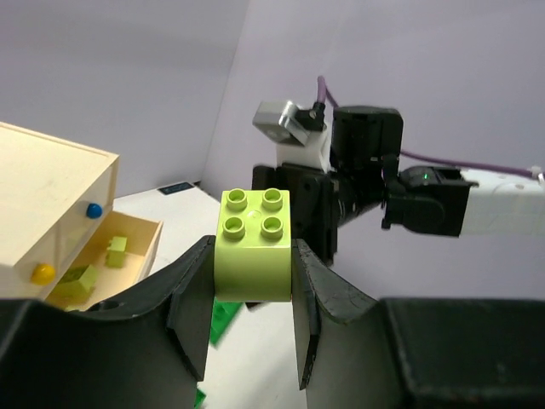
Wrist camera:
How much farther away does the spot at pixel <228, 171> sit than the yellow-green four-stud plastic brick @ <254, 243> (centimeters)? Reply in plain English.
That's about 81.6 cm.
From where this photo was taken, how far away is the spot at pixel <497, 205> (centimeters)? Reply in plain English.
Somewhere near 31.6 cm.
What distance separates the spot at pixel <46, 31> from the camera (centimeters)? Reply in plain English.
49.5 cm, roughly.
Please report the distance between the lens and the spot at pixel <209, 203>. [centimeters] Reply in plain English.
89.5 cm or so.
Is the spot at pixel <202, 366> nearer to the camera than the spot at pixel <31, 134>, or the other way round? Reply in plain English.
The spot at pixel <202, 366>, by the look of it.
Camera-to-spot at pixel <121, 175> range (centimeters)? Reply in plain English.
75.4 cm or so.
Estimate the real-world distance between the spot at pixel <497, 205> and the yellow-green four-stud plastic brick @ <254, 243>. [centimeters] Reply in plain English.
28.9 cm or so.
Work out how far the spot at pixel <228, 171> is from the spot at pixel <202, 366>. [centimeters] Reply in plain English.
Approximately 86.1 cm.
